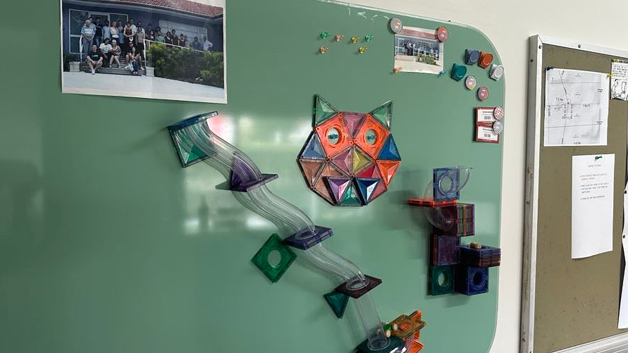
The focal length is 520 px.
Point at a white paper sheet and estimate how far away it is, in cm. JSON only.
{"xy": [592, 205], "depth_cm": 142.8}
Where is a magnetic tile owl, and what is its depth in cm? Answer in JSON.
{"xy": [349, 154], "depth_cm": 109.2}
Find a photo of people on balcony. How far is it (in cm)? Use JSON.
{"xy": [142, 36], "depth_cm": 91.6}
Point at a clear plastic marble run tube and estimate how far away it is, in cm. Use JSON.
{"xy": [287, 224], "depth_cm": 104.0}
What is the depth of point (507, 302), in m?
1.34
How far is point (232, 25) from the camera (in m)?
0.99
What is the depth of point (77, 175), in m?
0.90
